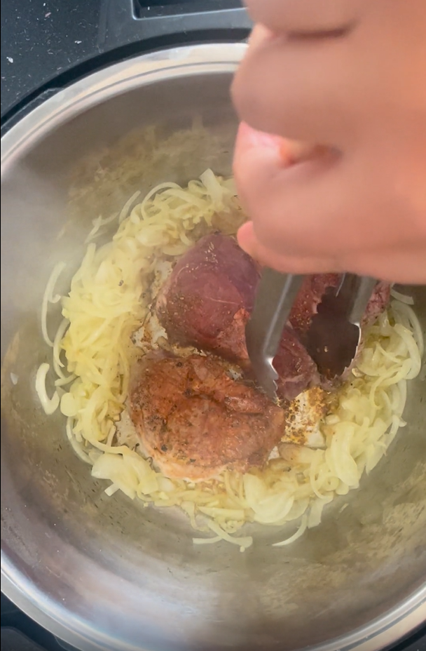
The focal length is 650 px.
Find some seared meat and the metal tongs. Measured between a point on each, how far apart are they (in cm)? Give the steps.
Seared meat: pixel (228, 308), depth ≈ 32.5 cm
Metal tongs: pixel (321, 332), depth ≈ 32.3 cm
Difference in the image plane ≈ 4.8 cm
Depth difference = 32.5 − 32.3 = 0.2 cm
Distance = √(difference in the image plane² + depth difference²) = √(4.8² + 0.2²) = 4.8 cm
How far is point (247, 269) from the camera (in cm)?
33.0
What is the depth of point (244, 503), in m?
0.336
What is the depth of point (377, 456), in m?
0.333
